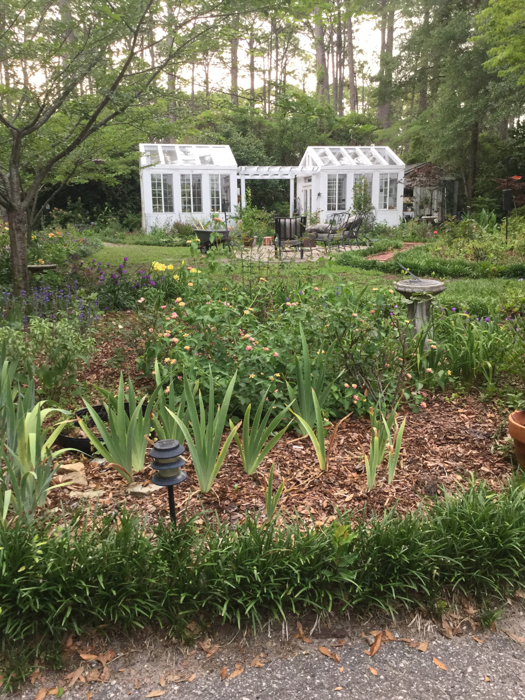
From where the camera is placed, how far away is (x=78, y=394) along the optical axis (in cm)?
324

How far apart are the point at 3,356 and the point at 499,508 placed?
2247mm

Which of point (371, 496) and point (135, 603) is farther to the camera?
point (371, 496)

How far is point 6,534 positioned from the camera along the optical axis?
1.80m

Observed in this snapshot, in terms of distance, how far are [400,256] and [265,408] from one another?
23.9 feet

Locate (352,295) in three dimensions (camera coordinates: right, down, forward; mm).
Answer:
(592, -359, 3512)

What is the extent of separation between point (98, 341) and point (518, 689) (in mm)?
3826

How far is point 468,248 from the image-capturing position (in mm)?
9508

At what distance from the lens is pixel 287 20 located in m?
4.88

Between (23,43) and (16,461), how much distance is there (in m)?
4.54

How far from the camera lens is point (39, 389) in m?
3.18

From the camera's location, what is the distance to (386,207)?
56.3 ft

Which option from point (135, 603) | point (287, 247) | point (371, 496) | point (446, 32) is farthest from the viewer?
point (446, 32)

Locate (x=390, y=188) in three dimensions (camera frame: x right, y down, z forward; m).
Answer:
(4.06, -5.12, 16.95)

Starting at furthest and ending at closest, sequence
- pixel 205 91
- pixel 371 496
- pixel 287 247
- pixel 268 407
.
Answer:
1. pixel 287 247
2. pixel 205 91
3. pixel 268 407
4. pixel 371 496

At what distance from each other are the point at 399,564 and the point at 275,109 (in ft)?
17.9

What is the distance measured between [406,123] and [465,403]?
75.1ft

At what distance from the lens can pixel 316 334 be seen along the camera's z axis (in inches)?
129

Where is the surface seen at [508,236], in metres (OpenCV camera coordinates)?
(4.98, -2.29, 10.84)

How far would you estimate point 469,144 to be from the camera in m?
18.0

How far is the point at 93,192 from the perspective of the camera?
1803 cm

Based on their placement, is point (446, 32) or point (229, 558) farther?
point (446, 32)

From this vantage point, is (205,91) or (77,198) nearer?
(205,91)
